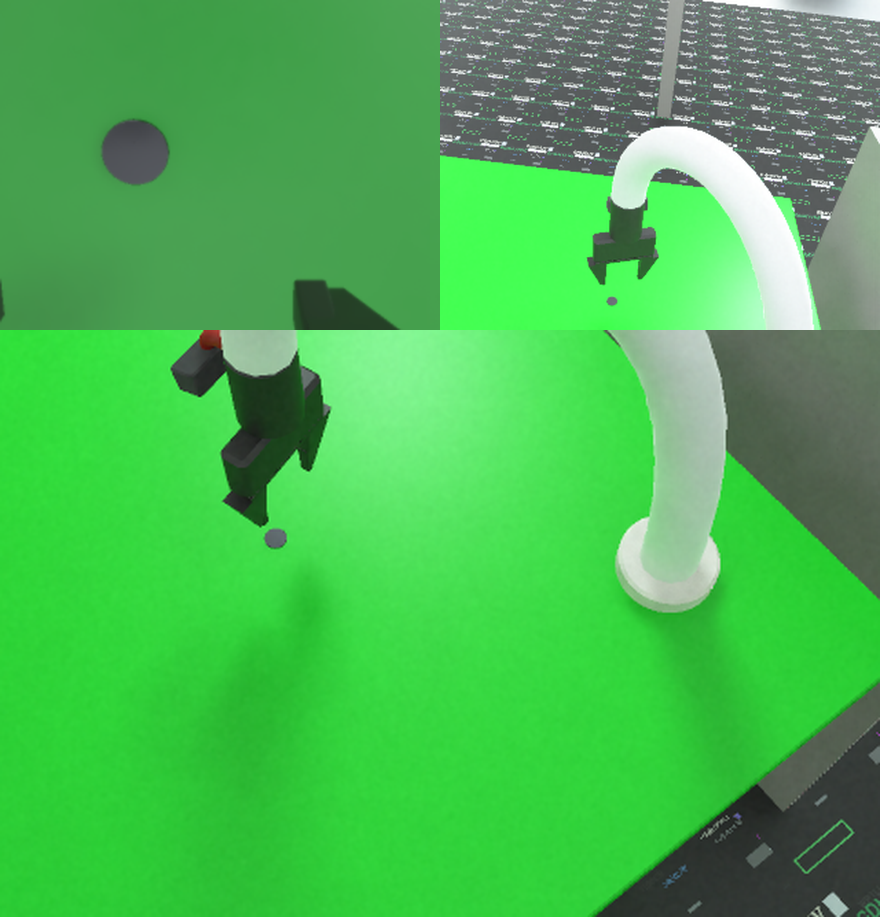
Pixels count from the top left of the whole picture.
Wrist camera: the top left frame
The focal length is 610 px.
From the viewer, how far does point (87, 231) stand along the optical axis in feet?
0.631

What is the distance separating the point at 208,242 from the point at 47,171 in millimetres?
55

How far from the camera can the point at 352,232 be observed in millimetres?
190

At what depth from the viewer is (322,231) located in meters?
0.190

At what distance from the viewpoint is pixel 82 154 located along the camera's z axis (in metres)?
0.184

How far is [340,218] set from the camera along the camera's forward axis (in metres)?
0.188

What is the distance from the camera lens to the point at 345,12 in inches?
6.62

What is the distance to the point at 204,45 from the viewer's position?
172 millimetres

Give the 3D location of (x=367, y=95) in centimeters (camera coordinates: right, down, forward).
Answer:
(4.3, -2.0, 17.6)

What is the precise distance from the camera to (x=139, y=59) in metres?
0.174

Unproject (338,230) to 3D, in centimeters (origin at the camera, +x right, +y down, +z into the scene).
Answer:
(3.6, 2.0, 19.0)
